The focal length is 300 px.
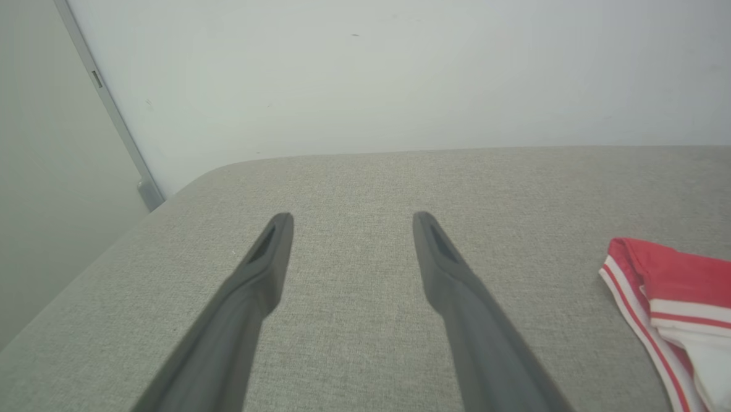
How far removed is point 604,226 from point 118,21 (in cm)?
93.3

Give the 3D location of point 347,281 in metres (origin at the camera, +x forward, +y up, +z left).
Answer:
(0.253, -0.062, 0.015)

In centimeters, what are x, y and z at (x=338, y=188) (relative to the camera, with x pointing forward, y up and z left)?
(38.5, 2.3, 3.5)

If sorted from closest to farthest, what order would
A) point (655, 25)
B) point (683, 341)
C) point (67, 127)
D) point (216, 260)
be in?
point (683, 341), point (216, 260), point (655, 25), point (67, 127)

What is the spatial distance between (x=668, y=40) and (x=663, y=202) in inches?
17.05

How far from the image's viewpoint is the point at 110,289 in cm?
28.6

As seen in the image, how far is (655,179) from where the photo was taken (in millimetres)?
322

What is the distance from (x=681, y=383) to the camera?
0.161m

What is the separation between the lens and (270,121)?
0.699m

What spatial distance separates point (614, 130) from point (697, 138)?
0.553 feet

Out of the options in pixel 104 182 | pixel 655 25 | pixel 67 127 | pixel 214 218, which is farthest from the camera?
pixel 104 182

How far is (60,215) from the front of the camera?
2.098ft

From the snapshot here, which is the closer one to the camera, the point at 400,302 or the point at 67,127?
the point at 400,302

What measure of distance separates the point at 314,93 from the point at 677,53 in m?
0.687

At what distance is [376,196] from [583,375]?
0.796ft

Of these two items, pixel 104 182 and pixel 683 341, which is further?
pixel 104 182

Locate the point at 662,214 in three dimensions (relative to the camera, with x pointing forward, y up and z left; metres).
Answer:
(0.270, -0.008, -0.277)

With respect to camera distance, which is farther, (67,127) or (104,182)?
(104,182)

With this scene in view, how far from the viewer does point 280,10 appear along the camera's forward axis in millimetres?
567

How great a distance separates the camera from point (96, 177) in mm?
713

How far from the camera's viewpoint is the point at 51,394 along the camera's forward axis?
0.667 ft

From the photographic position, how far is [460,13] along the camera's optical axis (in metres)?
0.526

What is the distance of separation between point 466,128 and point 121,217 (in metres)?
0.904
